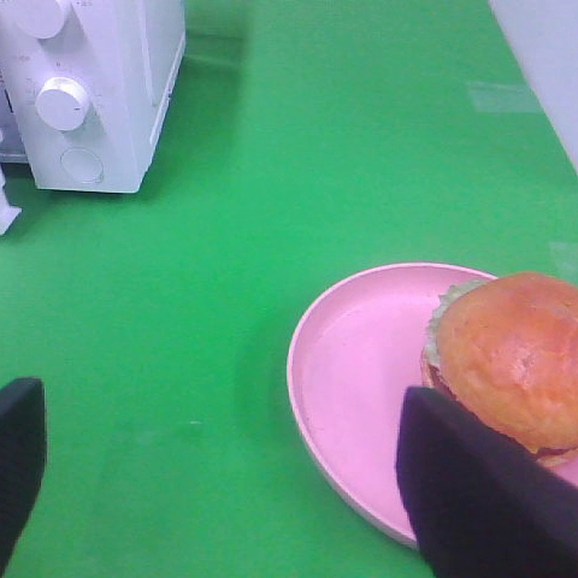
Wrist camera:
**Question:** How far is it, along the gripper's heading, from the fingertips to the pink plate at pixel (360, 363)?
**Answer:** 25.8 cm

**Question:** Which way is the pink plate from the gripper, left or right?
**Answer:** Right

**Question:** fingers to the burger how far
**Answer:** 24.6 cm

